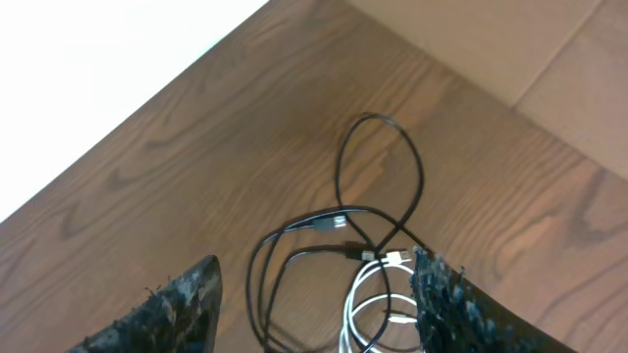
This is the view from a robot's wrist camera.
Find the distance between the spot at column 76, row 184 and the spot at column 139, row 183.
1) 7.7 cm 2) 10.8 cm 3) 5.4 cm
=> 2)
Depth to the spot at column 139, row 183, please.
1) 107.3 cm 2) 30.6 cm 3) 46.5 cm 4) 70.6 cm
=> 3)
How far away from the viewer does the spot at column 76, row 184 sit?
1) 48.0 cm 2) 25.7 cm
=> 1)
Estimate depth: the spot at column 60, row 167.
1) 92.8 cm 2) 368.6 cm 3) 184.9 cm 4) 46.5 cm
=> 4)
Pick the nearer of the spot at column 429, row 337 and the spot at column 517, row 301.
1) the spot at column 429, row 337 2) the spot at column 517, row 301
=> 1)
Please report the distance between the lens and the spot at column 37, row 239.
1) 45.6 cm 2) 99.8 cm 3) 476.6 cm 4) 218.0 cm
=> 1)
